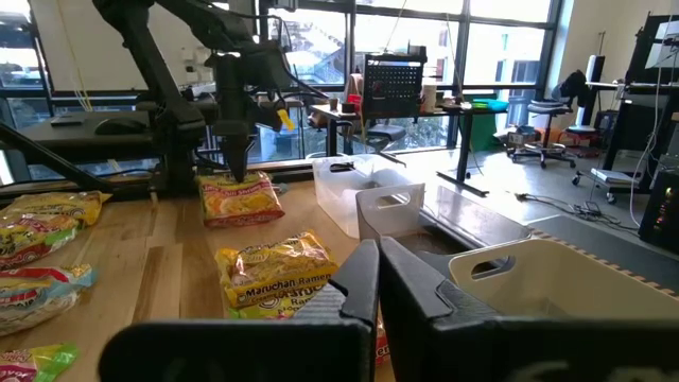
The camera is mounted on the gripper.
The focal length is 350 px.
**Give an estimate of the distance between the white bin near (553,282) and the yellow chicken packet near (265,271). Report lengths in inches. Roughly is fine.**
12 in

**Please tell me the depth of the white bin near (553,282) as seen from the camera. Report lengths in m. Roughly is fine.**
0.35 m

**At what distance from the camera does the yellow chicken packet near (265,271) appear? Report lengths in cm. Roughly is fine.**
38 cm

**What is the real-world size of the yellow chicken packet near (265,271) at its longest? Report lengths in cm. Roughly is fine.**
13 cm

